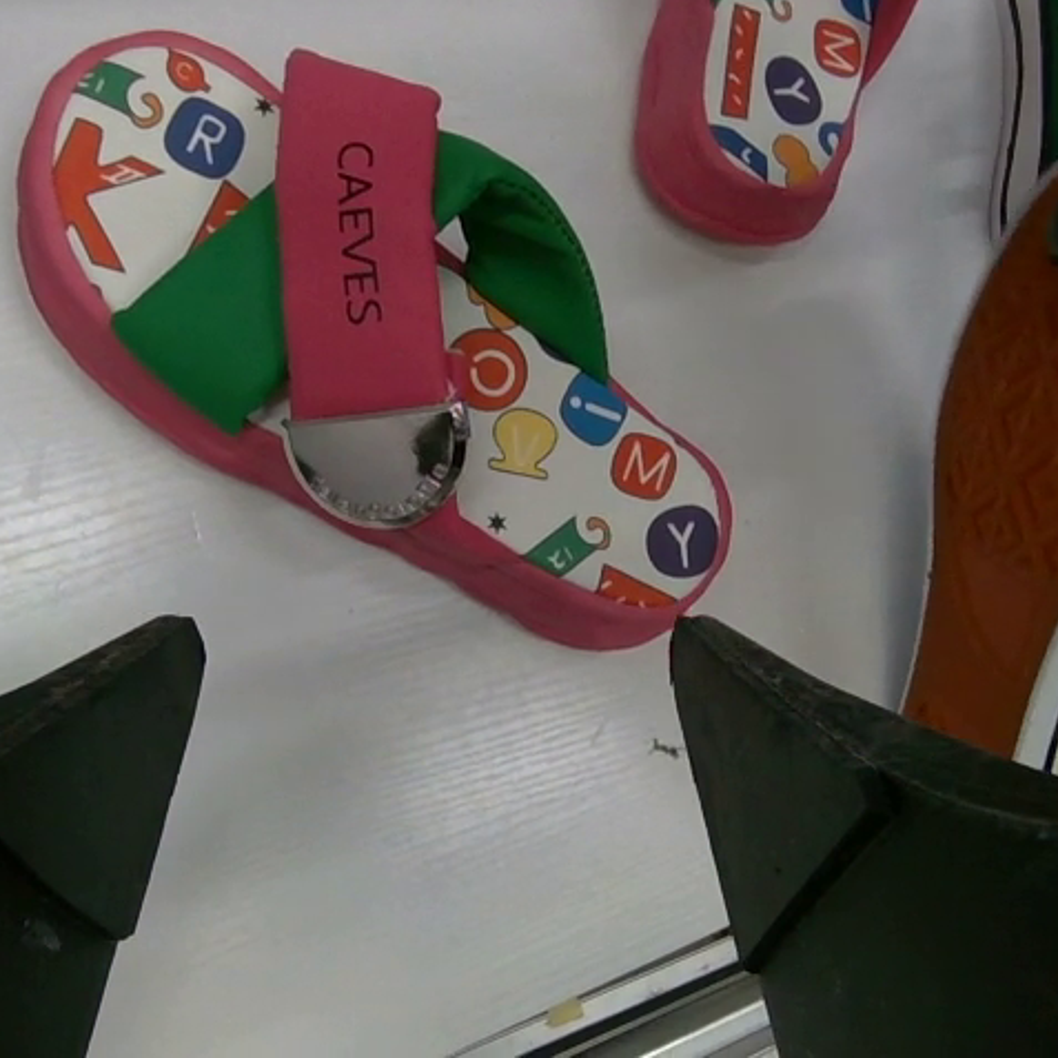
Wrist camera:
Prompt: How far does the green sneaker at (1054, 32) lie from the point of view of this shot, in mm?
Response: 374 mm

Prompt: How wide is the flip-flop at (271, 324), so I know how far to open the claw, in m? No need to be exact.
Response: 0.12 m

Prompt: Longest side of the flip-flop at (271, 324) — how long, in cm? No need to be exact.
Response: 24 cm

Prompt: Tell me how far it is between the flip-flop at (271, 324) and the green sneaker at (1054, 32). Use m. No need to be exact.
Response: 0.38 m

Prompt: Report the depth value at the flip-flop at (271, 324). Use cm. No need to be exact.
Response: 23 cm

